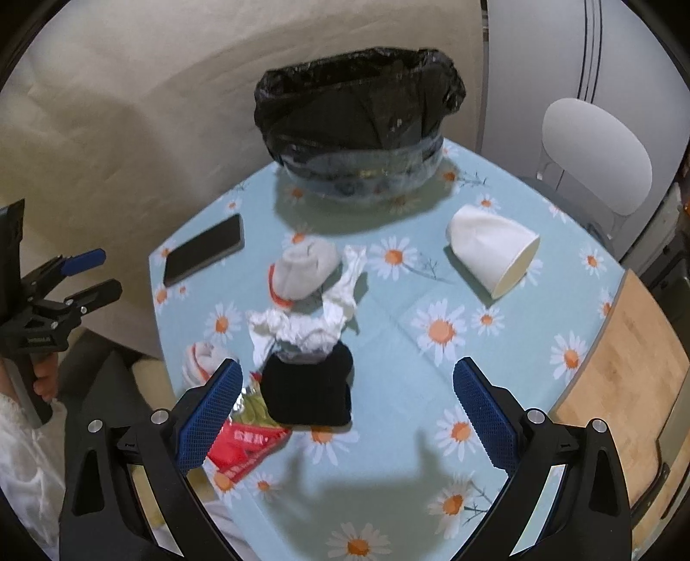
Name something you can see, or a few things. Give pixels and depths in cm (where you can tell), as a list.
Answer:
- tipped white paper cup (496,255): 22.9 cm
- black phone (203,255): 37.5 cm
- white chair (595,156)
- wooden cutting board (625,380)
- black sock (308,393): 20.1 cm
- red snack wrapper (242,445): 22.3 cm

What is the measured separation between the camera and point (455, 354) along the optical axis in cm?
24.1

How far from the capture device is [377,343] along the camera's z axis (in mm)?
265

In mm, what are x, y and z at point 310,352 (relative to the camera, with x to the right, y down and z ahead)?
(-31, 61, 239)

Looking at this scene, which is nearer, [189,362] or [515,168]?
[189,362]

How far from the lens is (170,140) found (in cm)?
35.5

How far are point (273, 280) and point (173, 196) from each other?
0.365m

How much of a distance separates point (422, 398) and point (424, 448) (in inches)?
1.93

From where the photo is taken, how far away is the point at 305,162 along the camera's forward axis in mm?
268

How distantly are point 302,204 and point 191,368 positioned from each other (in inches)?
11.05

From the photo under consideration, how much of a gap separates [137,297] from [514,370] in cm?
82.0

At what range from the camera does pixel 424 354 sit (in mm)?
249

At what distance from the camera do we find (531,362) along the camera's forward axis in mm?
215

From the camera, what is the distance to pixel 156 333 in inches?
26.90

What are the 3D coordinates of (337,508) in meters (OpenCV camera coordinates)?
(-0.006, 0.211, 0.187)

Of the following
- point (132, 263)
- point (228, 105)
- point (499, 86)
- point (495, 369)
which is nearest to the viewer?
point (495, 369)

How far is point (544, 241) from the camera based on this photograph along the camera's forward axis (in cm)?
27.6

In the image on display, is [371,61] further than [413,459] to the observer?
Yes
